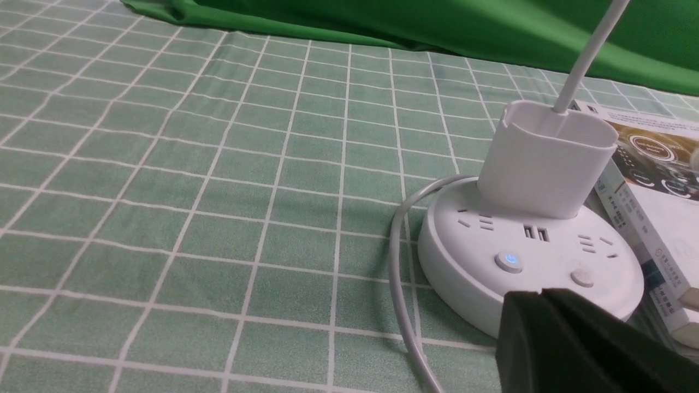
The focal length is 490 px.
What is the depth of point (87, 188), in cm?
32.9
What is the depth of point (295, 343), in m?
0.258
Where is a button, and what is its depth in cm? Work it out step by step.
Position in the image: (508, 261)
Edge pixels: (495, 257), (521, 266)
Size in the image = √((521 − 495)² + (266 − 257)²) = 28 px
Physical size ≈ 1.5 cm
Distance from the camera = focal length × physical size ÷ size in the image = 490 × 1.5 ÷ 28 = 26.2 cm
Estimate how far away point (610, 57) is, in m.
0.621
